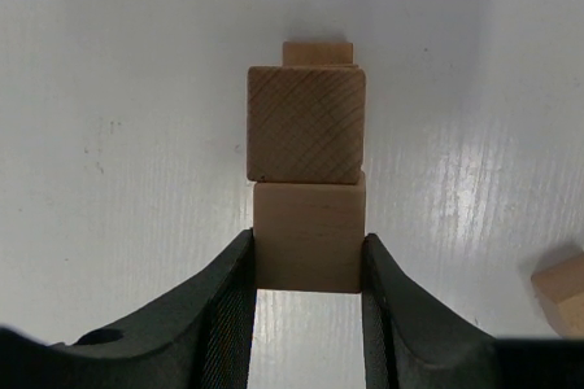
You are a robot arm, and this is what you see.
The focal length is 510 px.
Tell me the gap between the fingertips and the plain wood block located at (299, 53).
Roughly 0.099 metres

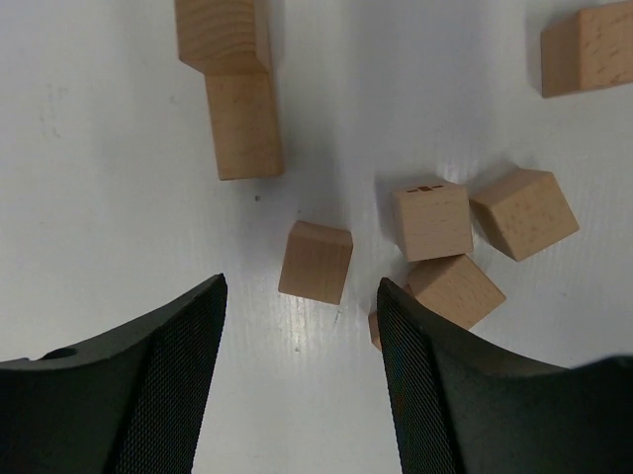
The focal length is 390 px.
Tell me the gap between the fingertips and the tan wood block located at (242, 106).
Roughly 0.086 metres

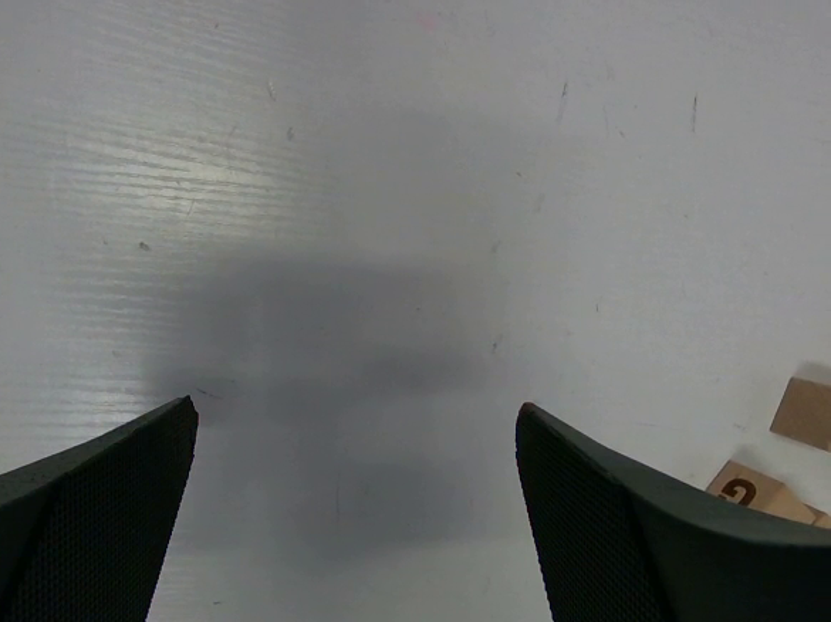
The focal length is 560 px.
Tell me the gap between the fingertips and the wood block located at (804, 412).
Roughly 0.245 metres

